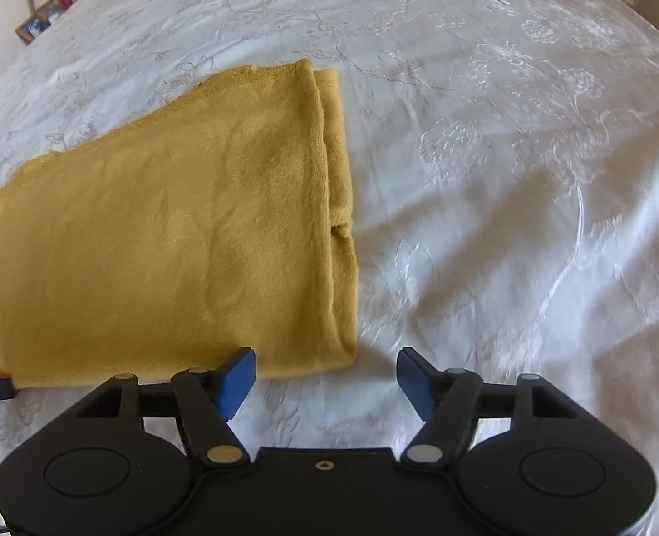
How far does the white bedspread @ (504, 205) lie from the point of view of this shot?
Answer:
18 centimeters
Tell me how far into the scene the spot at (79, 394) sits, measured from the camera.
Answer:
15 centimeters
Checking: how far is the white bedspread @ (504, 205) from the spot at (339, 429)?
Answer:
15 centimeters
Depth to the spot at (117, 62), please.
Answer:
33 centimeters
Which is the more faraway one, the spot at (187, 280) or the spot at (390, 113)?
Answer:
the spot at (390, 113)
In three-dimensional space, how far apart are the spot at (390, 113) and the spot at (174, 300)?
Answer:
19 centimeters
